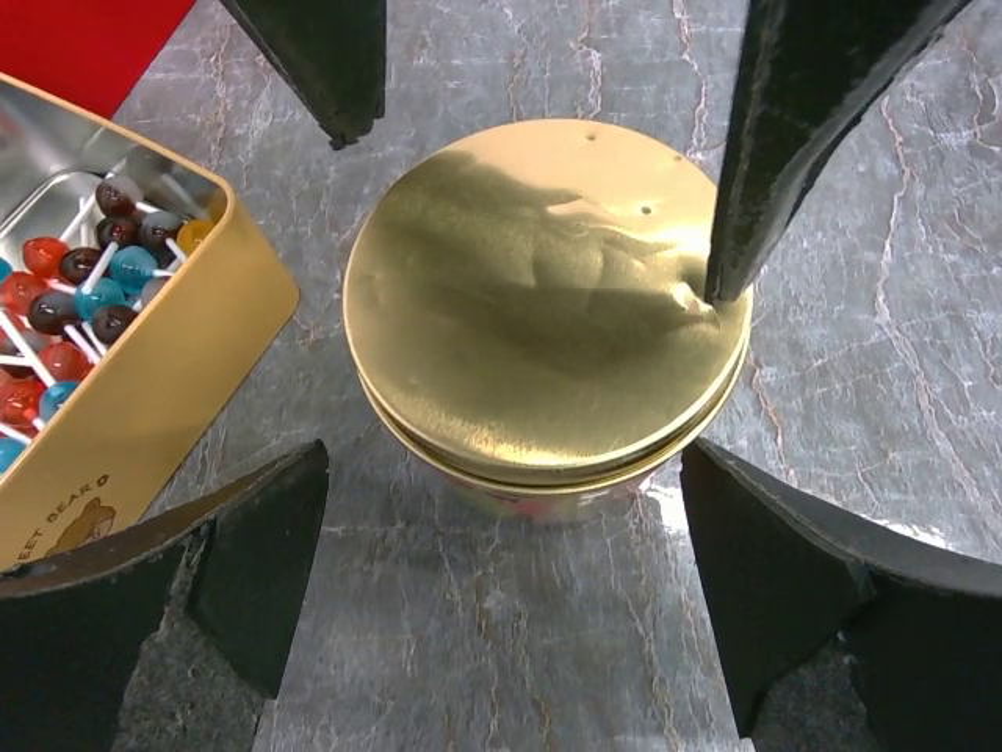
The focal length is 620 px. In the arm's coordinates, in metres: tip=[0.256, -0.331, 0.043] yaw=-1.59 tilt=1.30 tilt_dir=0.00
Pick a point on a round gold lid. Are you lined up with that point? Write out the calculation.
Round gold lid: pixel (529, 328)
Where the gripper would land, going straight down: (503, 454)
Gap right in the image ≈ 0.009 m
Gap up in the image ≈ 0.012 m
Image right, in the arm's axes = (cos(yaw), sin(yaw)) = (cos(-1.59), sin(-1.59)) = (-0.019, -1.000)
Image up, in the arm's axes = (-sin(yaw), cos(yaw)) = (1.000, -0.019)
Move = gap right × image right + gap up × image up = 0.009 × (-0.019, -1.000) + 0.012 × (1.000, -0.019) = (0.012, -0.009) m
Target = tip + move = (0.256, -0.331) + (0.012, -0.009) = (0.268, -0.340) m
Distance to move = √(0.012² + (-0.009)²) = 0.015 m
Lined up (within 0.02 m)? 0.015 < 0.02, so yes
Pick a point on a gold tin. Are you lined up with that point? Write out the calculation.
Gold tin: pixel (116, 442)
Where the gripper would land, going straight down: (503, 454)
Gap right in the image ≈ -0.101 m
Gap up in the image ≈ 0.005 m
Image right, in the arm's axes = (cos(yaw), sin(yaw)) = (cos(-1.59), sin(-1.59)) = (-0.019, -1.000)
Image up, in the arm's axes = (-sin(yaw), cos(yaw)) = (1.000, -0.019)
Move = gap right × image right + gap up × image up = -0.101 × (-0.019, -1.000) + 0.005 × (1.000, -0.019) = (0.007, 0.101) m
Target = tip + move = (0.256, -0.331) + (0.007, 0.101) = (0.263, -0.230) m
Distance to move = √(0.007² + 0.101²) = 0.101 m
Lined up (within 0.02 m)? 0.101 ≥ 0.02, so no
